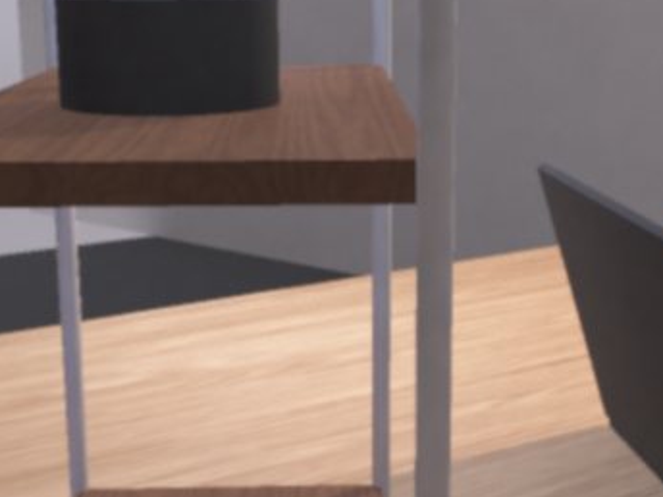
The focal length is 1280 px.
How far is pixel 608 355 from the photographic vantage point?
0.91m

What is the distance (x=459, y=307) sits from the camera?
51.85 inches

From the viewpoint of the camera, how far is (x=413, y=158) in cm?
41.6

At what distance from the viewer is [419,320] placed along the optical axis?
0.42m

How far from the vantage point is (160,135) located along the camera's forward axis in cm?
47.3

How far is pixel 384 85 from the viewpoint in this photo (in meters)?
0.65

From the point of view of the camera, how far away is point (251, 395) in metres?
1.06

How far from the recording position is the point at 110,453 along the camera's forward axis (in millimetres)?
938

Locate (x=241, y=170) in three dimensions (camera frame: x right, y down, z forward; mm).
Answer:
(-29, -25, 415)

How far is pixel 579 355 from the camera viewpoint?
115.4 cm
